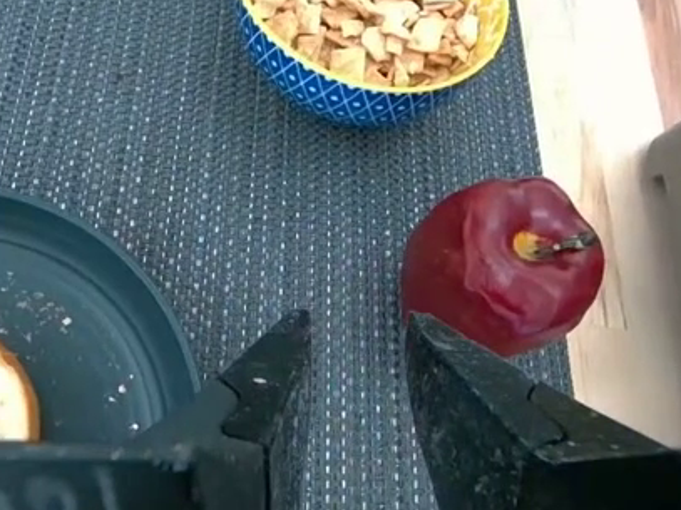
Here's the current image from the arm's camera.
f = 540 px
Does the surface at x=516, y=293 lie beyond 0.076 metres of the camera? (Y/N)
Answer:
Y
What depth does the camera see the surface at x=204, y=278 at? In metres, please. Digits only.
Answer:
0.227
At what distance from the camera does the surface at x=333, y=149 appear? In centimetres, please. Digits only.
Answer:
26.3
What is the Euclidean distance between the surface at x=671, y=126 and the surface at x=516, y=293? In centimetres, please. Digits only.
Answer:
19.0
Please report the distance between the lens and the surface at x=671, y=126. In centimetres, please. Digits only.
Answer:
29.7
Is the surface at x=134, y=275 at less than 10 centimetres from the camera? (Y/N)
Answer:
N
